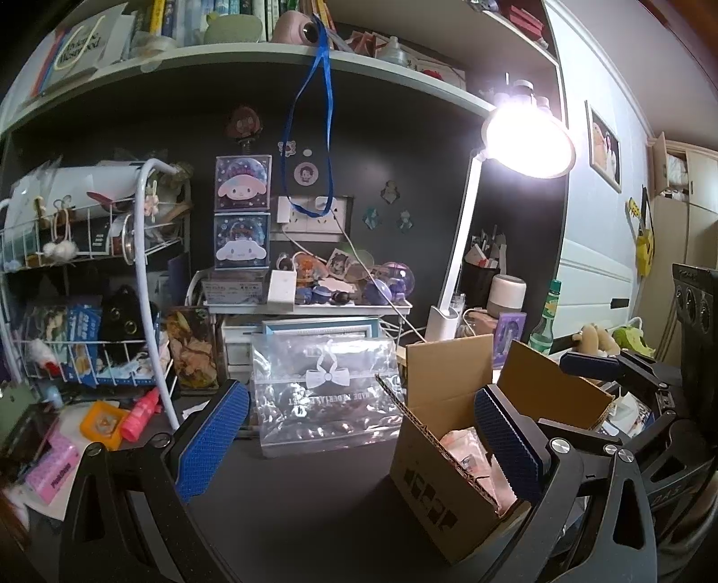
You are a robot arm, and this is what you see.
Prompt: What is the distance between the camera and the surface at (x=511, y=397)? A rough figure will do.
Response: Its depth is about 11in.

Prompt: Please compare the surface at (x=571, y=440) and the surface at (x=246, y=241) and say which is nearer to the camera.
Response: That would be the surface at (x=571, y=440).

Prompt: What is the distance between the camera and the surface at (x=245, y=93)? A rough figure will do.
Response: I'd say 13in.

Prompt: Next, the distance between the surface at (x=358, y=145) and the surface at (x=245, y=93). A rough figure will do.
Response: 11in or so.

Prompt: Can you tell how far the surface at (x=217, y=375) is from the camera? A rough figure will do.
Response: That's 16in.

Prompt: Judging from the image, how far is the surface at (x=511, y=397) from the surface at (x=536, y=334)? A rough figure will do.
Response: ~9in

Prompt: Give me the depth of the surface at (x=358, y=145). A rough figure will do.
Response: About 20in from the camera.

